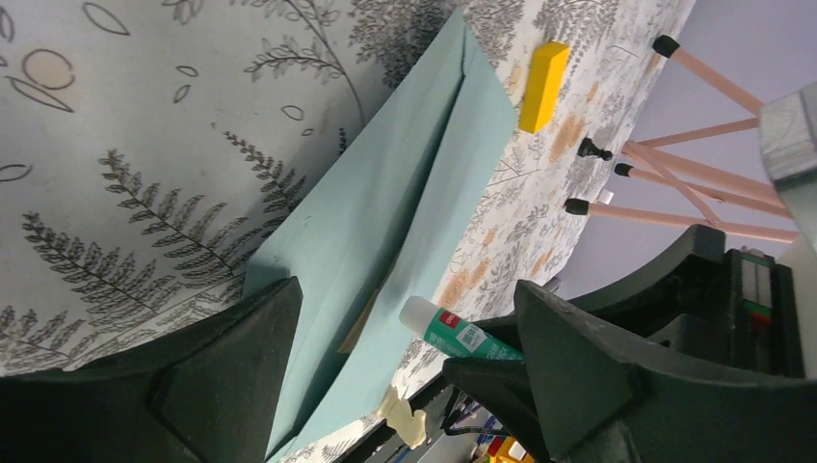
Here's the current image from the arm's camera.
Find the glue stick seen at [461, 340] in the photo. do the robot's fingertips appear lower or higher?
higher
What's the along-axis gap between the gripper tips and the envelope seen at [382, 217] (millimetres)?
45
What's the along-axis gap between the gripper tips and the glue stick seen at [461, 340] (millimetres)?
7
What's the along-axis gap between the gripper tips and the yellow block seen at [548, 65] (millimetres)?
147
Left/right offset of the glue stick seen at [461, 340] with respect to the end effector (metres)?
0.026 to the right
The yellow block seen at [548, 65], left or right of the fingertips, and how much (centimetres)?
8.2 to the right
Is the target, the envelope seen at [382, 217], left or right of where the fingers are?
left
